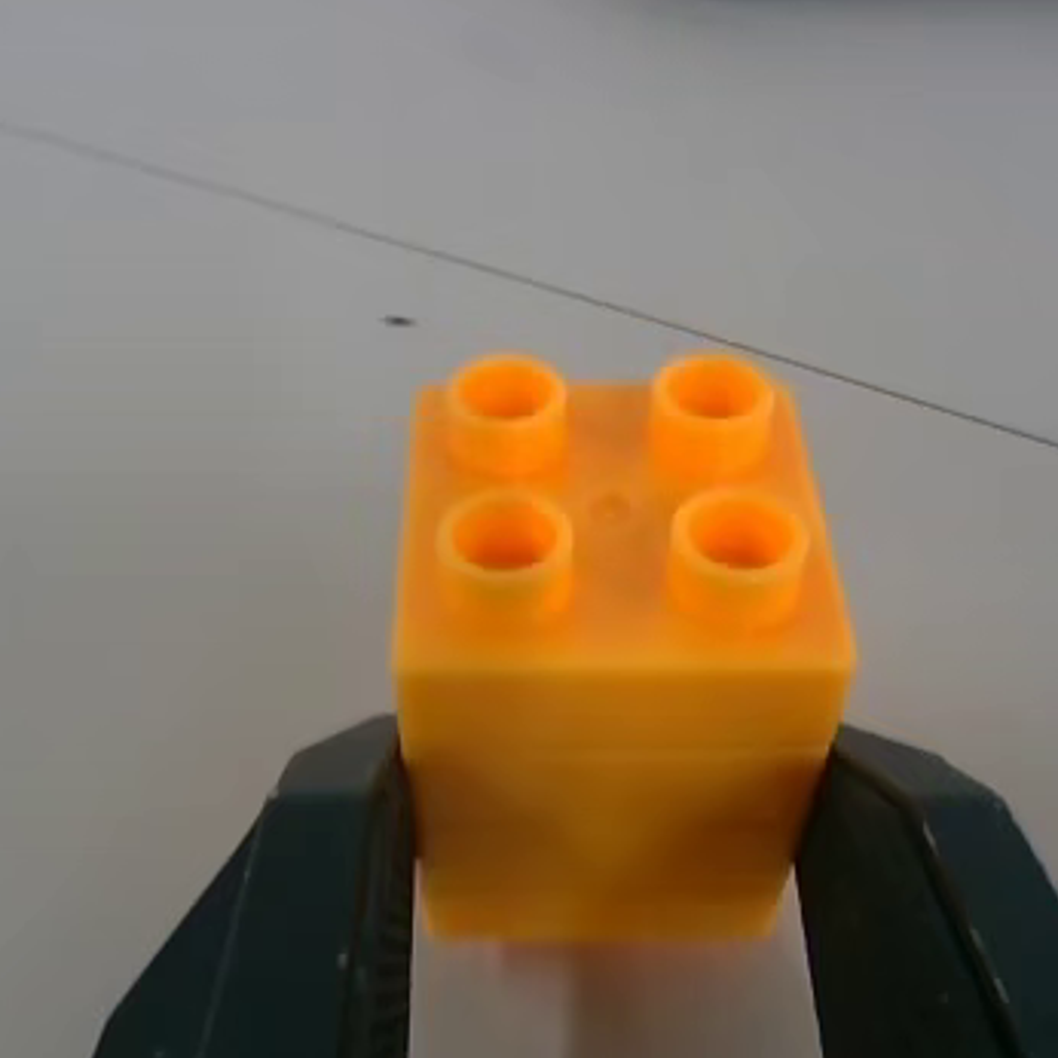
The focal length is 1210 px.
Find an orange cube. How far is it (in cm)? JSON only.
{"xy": [619, 585], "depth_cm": 8.5}
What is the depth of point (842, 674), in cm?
8.0
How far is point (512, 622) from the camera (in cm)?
8.2
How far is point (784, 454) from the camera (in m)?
0.093
